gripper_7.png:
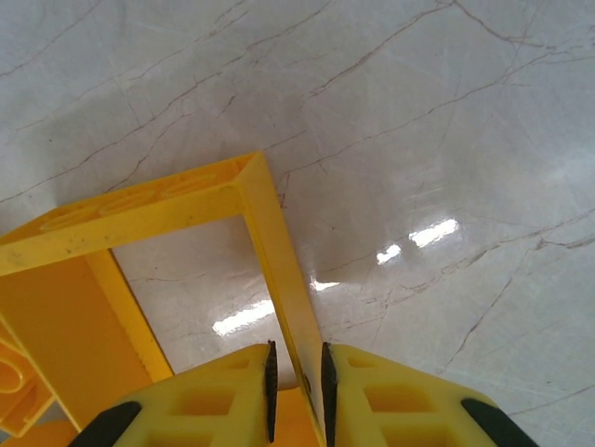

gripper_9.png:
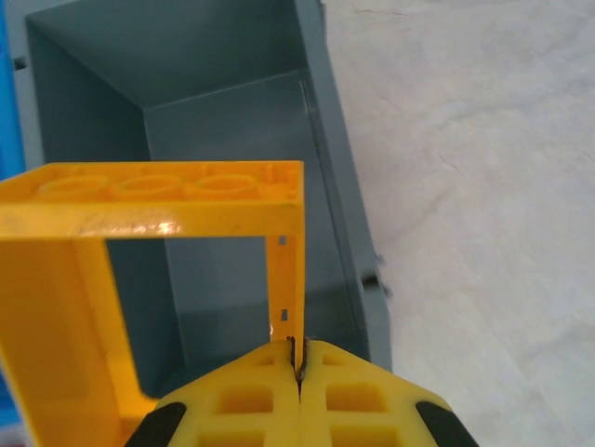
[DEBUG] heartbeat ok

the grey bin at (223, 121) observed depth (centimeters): 27.9
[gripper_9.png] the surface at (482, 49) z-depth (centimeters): 26.9
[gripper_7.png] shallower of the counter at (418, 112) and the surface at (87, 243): surface at (87, 243)
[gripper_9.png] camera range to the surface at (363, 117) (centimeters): 27.3
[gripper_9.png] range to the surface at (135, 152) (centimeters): 26.1
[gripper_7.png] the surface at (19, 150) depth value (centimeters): 9.9
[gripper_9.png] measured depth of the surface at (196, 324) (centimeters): 26.8
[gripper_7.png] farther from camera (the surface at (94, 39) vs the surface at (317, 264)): surface at (317, 264)
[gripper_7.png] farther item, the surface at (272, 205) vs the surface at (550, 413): surface at (550, 413)
